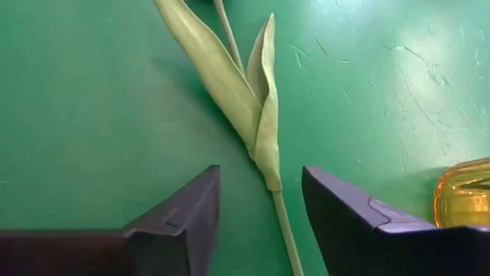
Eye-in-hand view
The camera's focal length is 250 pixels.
- claw tip to the yellow vase at column 463, row 191 distance (m): 0.093
